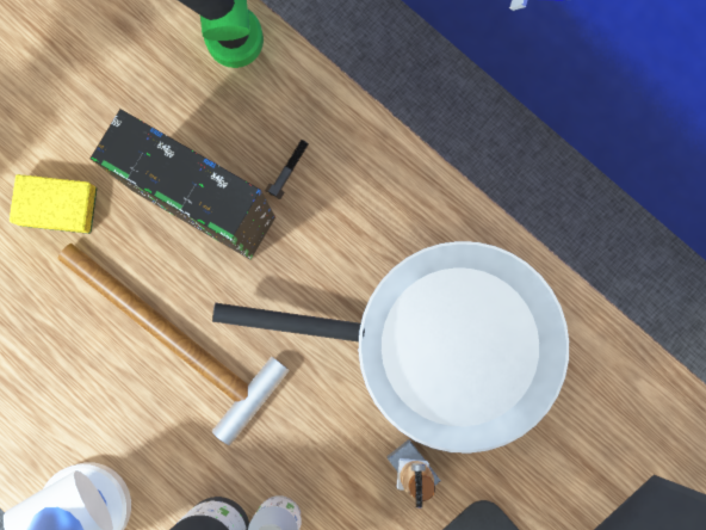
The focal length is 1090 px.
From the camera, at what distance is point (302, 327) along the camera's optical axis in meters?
1.232

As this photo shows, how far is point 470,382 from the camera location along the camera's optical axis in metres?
1.279

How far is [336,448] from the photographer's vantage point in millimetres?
1277

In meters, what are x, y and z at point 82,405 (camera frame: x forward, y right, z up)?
(1.280, -0.316, -0.164)

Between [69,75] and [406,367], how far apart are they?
20.94 inches

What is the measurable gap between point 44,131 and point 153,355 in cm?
29.7

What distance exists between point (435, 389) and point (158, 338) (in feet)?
1.079

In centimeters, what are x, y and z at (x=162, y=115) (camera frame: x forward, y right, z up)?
(131.0, -22.8, 17.9)

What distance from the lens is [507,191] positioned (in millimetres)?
1955

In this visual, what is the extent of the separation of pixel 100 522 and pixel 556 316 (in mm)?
549

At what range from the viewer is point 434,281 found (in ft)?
4.230

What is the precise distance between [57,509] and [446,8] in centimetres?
110.1

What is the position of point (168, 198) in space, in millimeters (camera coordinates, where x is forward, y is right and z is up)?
(1084, -183, 66)

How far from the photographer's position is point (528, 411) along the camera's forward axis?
1.254 meters

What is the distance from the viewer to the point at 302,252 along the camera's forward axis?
1296mm

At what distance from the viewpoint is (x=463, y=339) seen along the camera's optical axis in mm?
1283

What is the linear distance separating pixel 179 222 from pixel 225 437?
25.9 centimetres

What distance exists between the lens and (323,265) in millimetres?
1295
